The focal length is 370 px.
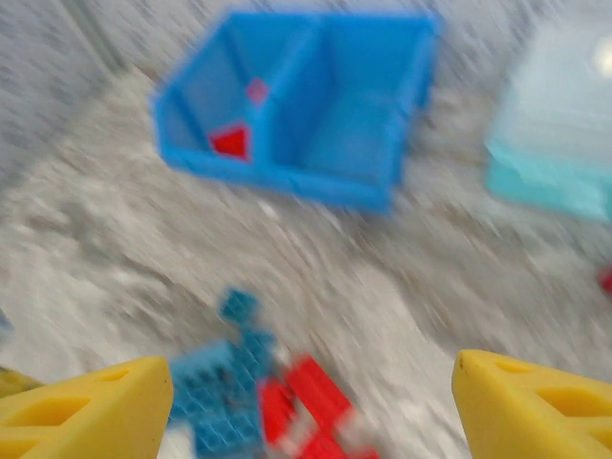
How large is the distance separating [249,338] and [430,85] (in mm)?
409

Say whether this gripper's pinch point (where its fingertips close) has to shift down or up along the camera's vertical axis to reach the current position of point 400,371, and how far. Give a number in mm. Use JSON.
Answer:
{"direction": "down", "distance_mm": 94}

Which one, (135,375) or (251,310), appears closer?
(135,375)

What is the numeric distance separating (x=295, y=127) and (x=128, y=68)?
1.556 feet

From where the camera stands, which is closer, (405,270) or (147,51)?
(405,270)

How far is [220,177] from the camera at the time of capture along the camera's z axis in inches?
18.88

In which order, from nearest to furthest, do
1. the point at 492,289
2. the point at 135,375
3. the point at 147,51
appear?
the point at 135,375, the point at 492,289, the point at 147,51

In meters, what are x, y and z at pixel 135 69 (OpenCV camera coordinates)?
(-0.337, -0.315, 0.725)

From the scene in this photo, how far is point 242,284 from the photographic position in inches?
16.57

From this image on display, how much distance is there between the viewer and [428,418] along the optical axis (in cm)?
31.6

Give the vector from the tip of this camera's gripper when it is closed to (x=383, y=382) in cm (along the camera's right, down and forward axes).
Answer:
(6.9, 10.4, 24.5)

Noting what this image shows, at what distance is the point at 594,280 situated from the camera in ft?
1.149

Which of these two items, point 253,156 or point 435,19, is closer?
point 253,156

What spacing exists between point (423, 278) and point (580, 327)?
142mm

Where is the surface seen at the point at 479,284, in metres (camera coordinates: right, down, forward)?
(0.171, 0.054, 0.370)

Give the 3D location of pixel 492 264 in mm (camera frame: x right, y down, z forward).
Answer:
(189, 35, 378)

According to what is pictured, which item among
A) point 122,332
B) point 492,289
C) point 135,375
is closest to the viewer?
point 135,375

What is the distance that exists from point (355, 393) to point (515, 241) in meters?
0.226

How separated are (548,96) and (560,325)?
0.673 feet

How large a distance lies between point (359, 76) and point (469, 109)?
0.521 ft

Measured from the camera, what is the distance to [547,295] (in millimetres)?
352

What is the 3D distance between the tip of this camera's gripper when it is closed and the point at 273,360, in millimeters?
292

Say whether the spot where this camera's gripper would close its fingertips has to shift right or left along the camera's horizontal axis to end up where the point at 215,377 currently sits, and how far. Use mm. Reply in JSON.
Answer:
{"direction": "left", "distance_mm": 86}

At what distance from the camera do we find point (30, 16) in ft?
2.011

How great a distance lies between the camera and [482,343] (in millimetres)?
340

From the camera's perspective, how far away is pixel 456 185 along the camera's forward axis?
43.8cm

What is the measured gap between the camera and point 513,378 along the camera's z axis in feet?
0.241
